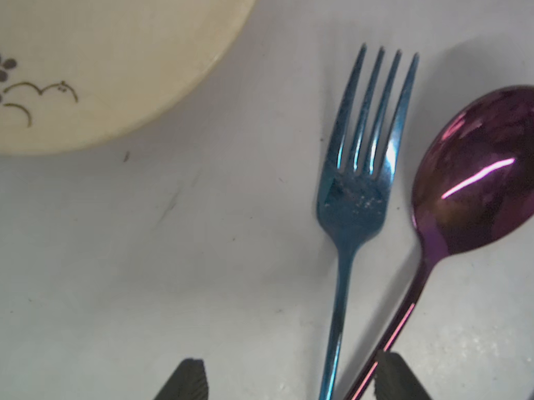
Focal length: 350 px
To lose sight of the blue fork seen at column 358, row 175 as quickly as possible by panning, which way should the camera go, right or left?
left
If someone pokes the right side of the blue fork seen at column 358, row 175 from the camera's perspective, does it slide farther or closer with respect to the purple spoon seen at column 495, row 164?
farther
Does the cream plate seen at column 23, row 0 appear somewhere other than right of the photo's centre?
yes
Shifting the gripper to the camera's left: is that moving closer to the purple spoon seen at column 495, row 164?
no
